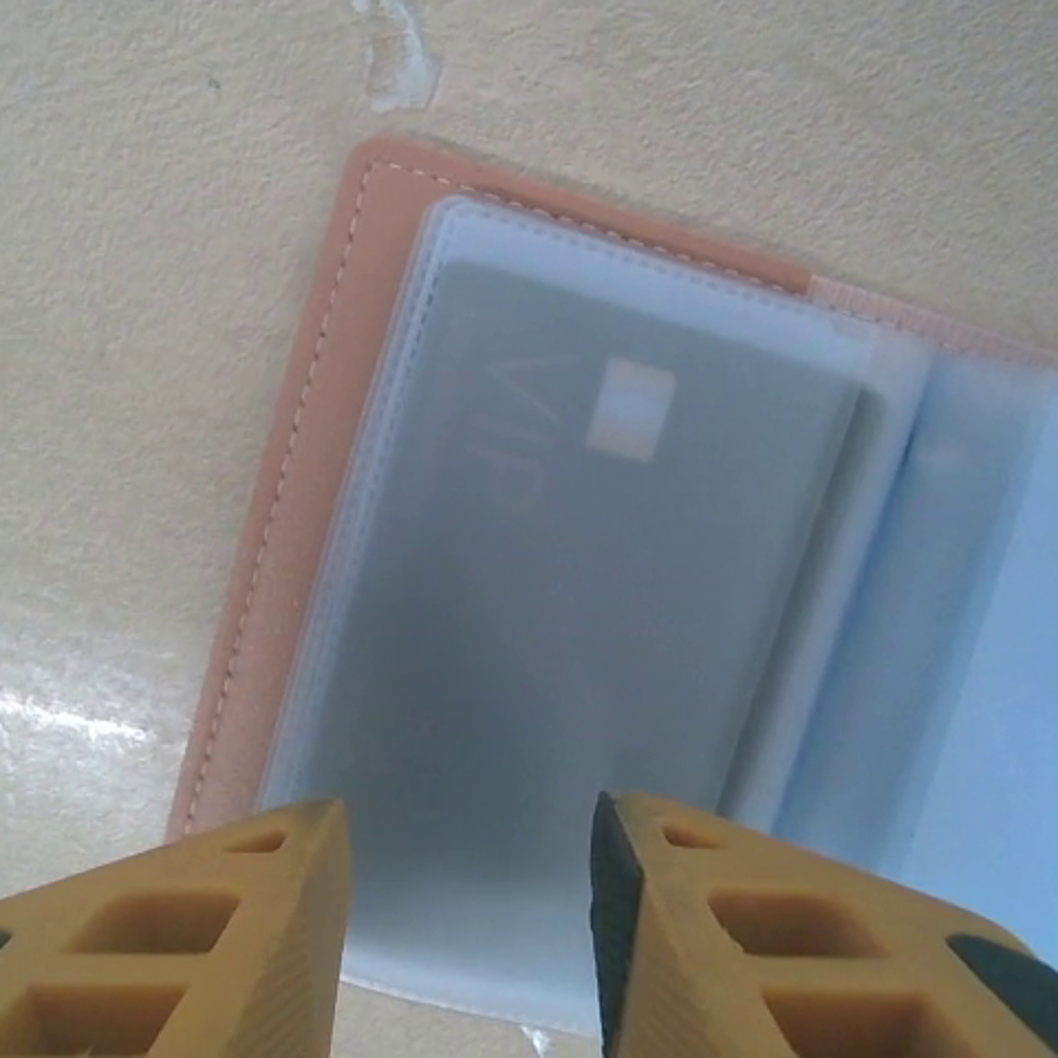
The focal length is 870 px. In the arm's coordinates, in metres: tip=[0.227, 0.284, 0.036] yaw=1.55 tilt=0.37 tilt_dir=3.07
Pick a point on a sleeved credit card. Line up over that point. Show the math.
Sleeved credit card: at (587, 640)
Going straight down, the gripper lands at: (475, 792)
Error right in the image ≈ 0.013 m
Error up in the image ≈ 0.018 m
Image right, in the arm's axes = (cos(yaw), sin(yaw)) = (cos(1.55), sin(1.55)) = (0.021, 1.000)
Image up, in the arm's axes = (-sin(yaw), cos(yaw)) = (-1.000, 0.021)
Move = error right × image right + error up × image up = 0.013 × (0.021, 1.000) + 0.018 × (-1.000, 0.021) = (-0.018, 0.013) m
New position = tip + move = (0.227, 0.284) + (-0.018, 0.013) = (0.209, 0.297) m
Distance to move = √((-0.018)² + 0.013²) = 0.022 m
Lined up to begin with (within 0.02 m)? 0.022 ≥ 0.02, so no
